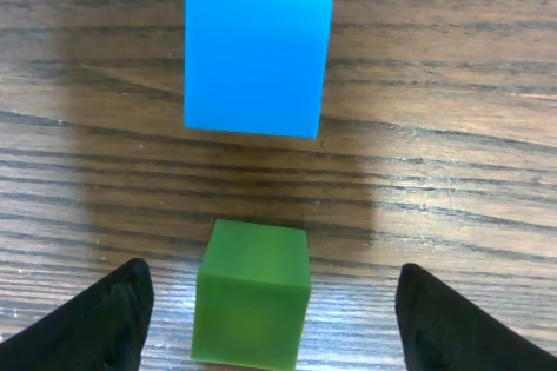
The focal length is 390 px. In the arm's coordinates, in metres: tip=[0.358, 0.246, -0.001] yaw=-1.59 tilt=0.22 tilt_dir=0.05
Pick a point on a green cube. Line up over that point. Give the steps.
Green cube: pixel (253, 298)
Where the gripper would land: (272, 281)
Error right in the picture ≈ -0.005 m
Error up in the picture ≈ 0.003 m
Picture right, in the arm's axes = (cos(yaw), sin(yaw)) = (cos(-1.59), sin(-1.59)) = (-0.019, -1.000)
Picture up, in the arm's axes = (-sin(yaw), cos(yaw)) = (1.000, -0.019)
Move = error right · picture right + error up · picture up = -0.005 · (-0.019, -1.000) + 0.003 · (1.000, -0.019) = (0.003, 0.005) m
Target = tip + move = (0.358, 0.246) + (0.003, 0.005) = (0.361, 0.251) m
Length of the move = √(0.003² + 0.005²) = 0.006 m
Already lined up (within 0.02 m)? 0.006 < 0.02, so yes
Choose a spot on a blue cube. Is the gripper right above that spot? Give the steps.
Blue cube: pixel (254, 61)
Where the gripper would land: (272, 281)
Error right in the picture ≈ -0.005 m
Error up in the picture ≈ 0.055 m
Picture right, in the arm's axes = (cos(yaw), sin(yaw)) = (cos(-1.59), sin(-1.59)) = (-0.019, -1.000)
Picture up, in the arm's axes = (-sin(yaw), cos(yaw)) = (1.000, -0.019)
Move = error right · picture right + error up · picture up = -0.005 · (-0.019, -1.000) + 0.055 · (1.000, -0.019) = (0.055, 0.004) m
Target = tip + move = (0.358, 0.246) + (0.055, 0.004) = (0.413, 0.250) m
Length of the move = √(0.055² + 0.004²) = 0.055 m
Lined up (within 0.02 m)? 0.055 ≥ 0.02, so no
